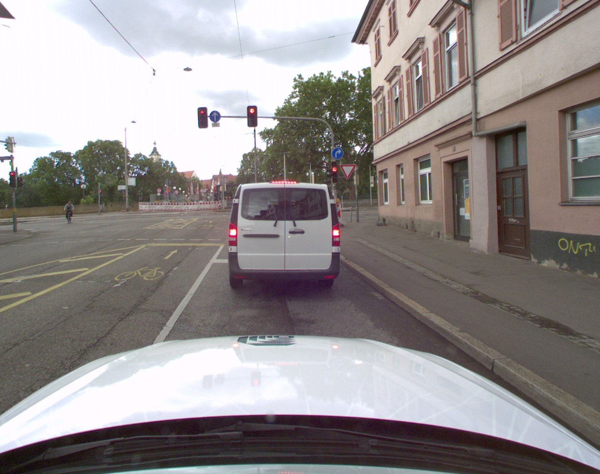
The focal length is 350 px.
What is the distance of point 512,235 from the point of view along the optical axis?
9.24 metres

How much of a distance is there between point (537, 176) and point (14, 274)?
11.4m

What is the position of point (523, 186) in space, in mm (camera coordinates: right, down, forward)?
(5115, -1199, 8697)

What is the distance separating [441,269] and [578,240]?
94.0 inches

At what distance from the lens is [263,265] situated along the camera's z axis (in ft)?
18.4

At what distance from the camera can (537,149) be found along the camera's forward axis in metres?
7.86

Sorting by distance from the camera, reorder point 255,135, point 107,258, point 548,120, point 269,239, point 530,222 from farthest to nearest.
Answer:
point 255,135 > point 107,258 > point 530,222 > point 548,120 > point 269,239

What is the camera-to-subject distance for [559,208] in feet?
24.7

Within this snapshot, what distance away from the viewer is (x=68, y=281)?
6467 millimetres

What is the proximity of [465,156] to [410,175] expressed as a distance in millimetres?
4299

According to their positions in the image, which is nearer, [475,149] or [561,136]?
[561,136]

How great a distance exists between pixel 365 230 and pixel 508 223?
6925mm

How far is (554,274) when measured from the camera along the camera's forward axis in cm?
714

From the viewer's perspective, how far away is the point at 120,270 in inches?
297

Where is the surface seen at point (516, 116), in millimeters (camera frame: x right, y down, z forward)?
(4837, -2742, 8301)

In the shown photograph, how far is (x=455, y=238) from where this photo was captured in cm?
1201

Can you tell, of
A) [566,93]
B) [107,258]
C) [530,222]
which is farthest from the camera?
[107,258]

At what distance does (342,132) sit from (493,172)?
36158 millimetres

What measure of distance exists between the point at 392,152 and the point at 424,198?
3.09 metres

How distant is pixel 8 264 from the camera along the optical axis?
8.24 meters

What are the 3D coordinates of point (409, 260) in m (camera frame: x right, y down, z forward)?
(2.55, 0.52, 8.86)

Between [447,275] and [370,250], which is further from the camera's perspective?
[370,250]

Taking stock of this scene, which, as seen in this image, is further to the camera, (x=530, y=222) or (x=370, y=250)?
(x=370, y=250)
